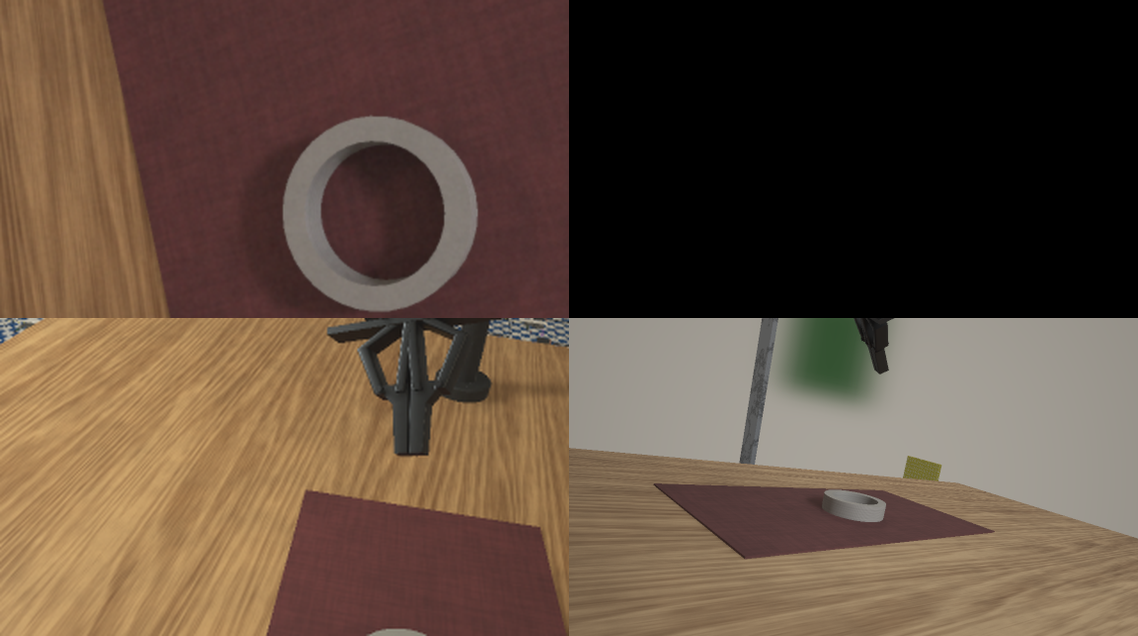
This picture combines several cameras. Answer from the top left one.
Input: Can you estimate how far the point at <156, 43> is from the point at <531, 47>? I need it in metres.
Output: It's about 0.234 m.
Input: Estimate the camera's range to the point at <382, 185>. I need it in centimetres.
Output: Approximately 33.7 cm.
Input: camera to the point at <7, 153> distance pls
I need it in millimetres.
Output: I'd say 460 mm.
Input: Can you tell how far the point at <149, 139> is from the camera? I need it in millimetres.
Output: It's roughly 405 mm from the lens.
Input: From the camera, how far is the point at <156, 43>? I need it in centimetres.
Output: Close to 40.6 cm.
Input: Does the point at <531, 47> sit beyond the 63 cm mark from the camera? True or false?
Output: false
